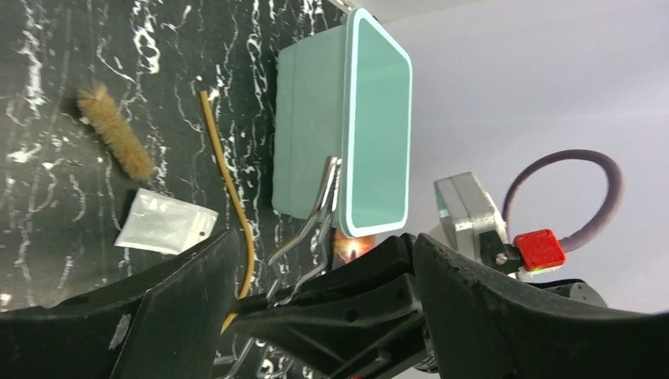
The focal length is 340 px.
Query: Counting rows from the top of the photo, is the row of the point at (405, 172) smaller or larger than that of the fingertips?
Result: Smaller
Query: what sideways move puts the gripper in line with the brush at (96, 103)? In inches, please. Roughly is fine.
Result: 8 inches left
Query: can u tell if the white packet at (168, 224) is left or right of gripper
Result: Left
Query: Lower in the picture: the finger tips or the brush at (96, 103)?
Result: The finger tips
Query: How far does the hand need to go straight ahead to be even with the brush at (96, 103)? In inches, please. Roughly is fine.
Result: 6 inches
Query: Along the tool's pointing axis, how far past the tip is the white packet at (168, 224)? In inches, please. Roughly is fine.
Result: 5 inches
